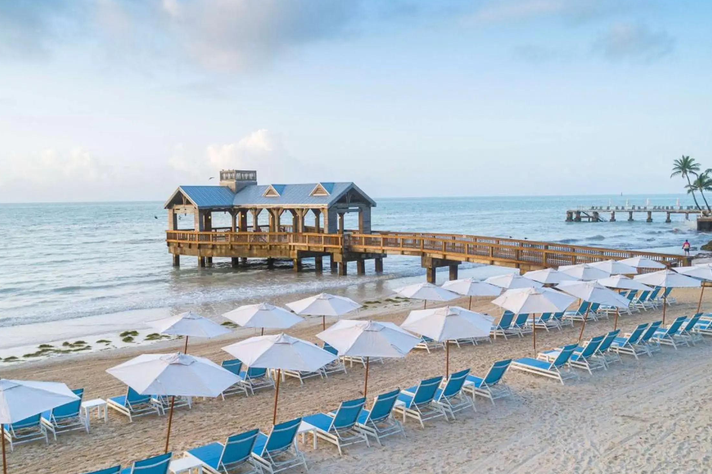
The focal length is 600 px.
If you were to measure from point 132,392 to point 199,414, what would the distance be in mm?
1295

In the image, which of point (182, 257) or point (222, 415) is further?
point (182, 257)

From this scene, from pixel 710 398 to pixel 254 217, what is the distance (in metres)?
30.4

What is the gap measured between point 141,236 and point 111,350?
198ft

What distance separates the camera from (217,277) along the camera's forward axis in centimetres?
3447

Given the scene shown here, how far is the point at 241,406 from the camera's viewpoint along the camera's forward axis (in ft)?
35.8

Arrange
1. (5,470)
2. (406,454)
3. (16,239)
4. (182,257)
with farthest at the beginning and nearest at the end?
(16,239)
(182,257)
(406,454)
(5,470)

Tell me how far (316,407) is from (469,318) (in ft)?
11.0

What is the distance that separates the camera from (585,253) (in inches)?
939

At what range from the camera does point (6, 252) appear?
54625mm

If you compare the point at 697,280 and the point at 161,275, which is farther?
the point at 161,275

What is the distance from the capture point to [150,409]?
34.6 feet

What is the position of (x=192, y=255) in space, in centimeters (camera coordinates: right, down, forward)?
(-1027, 118, 3736)

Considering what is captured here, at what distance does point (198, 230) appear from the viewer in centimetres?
3702

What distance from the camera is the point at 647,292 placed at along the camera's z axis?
20472mm

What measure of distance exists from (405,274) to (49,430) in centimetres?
2605

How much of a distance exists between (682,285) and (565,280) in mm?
2950

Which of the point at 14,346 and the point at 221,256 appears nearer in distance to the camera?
the point at 14,346

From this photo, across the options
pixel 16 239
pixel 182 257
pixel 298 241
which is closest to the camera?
pixel 298 241

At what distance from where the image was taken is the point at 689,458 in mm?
8105

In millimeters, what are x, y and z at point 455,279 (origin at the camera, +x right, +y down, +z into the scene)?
(5093, 2178, 31070)

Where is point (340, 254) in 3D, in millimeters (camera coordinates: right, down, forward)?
(-881, 995, 32758)

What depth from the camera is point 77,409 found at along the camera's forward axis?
31.5ft
